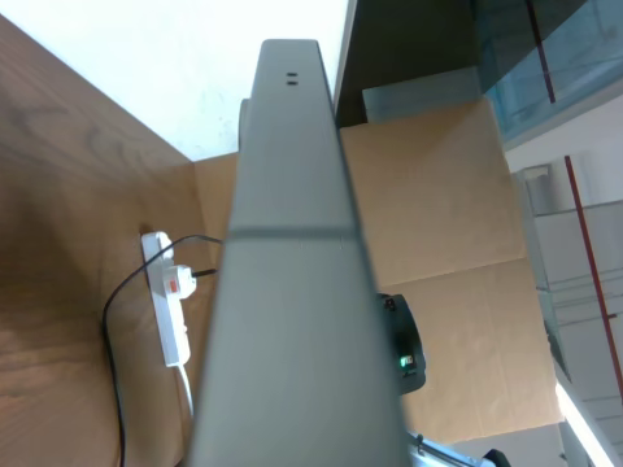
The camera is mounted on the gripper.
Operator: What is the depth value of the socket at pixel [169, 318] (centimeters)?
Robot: roughly 64.2 centimeters
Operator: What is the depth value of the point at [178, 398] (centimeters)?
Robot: roughly 66.1 centimeters
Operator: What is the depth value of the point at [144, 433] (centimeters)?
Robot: roughly 52.3 centimeters
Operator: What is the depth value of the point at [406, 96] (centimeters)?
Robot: roughly 115.2 centimeters
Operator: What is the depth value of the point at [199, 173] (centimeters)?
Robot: roughly 109.9 centimeters
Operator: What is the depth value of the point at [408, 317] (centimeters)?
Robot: roughly 29.5 centimeters
